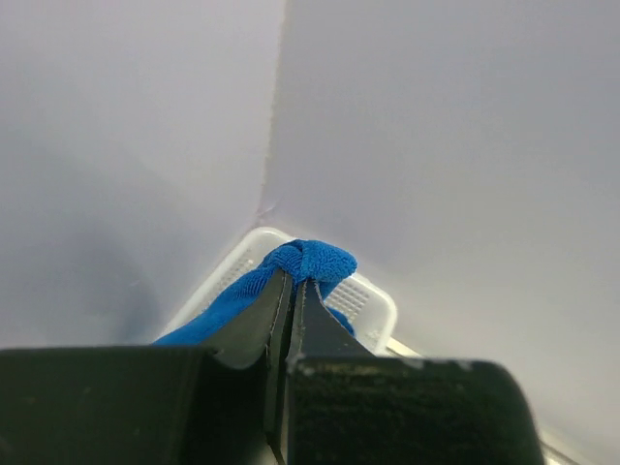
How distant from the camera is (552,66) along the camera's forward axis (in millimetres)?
289

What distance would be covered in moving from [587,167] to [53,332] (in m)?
0.491

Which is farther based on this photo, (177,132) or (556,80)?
(177,132)

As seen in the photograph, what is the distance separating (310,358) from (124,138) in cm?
31.2

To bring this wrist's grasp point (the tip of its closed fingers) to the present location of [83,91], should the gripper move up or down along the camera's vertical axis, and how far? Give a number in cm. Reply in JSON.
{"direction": "up", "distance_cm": 11.1}

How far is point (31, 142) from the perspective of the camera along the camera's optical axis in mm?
229

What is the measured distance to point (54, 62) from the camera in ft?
0.711

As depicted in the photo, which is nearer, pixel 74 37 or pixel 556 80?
pixel 74 37

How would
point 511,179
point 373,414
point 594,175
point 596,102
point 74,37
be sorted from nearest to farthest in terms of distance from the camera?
point 373,414, point 74,37, point 596,102, point 594,175, point 511,179

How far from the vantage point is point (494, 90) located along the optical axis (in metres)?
0.319

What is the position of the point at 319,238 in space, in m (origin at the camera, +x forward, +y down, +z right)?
(0.601, 0.003, 0.018)

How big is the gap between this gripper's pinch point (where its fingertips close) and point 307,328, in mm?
62

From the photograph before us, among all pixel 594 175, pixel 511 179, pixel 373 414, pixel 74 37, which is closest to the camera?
pixel 373 414

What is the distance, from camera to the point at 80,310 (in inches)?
14.13

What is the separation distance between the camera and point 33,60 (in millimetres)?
206

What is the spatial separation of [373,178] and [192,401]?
0.439 metres

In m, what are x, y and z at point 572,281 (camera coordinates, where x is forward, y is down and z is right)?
(0.412, 0.049, 0.289)

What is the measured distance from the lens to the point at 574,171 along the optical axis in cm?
33.0

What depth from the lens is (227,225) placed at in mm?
561

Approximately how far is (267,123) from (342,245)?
0.691ft

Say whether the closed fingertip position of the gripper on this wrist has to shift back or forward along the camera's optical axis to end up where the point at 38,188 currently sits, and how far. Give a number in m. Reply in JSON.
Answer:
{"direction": "forward", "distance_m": 0.100}

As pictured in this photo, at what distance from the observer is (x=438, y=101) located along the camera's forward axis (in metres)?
0.348

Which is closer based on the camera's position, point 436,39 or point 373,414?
point 373,414

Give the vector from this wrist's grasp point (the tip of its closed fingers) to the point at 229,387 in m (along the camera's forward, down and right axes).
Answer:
(-0.105, 0.000, -0.004)

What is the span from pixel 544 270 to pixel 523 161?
0.146 meters

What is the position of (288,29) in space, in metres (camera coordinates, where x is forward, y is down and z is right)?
(0.378, -0.207, -0.020)

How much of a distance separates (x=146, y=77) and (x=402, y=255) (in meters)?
0.379
